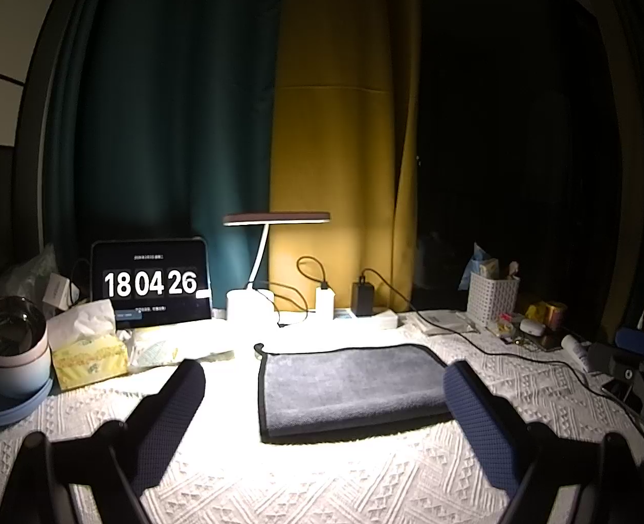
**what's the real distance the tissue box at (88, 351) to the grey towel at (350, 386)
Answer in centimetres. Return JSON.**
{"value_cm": 38.5}

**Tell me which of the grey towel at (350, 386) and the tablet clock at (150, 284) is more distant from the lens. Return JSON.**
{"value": "tablet clock"}

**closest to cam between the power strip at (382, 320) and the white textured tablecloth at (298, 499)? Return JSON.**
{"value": "white textured tablecloth"}

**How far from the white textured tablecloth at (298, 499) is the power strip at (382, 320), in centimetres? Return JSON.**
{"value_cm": 45.7}

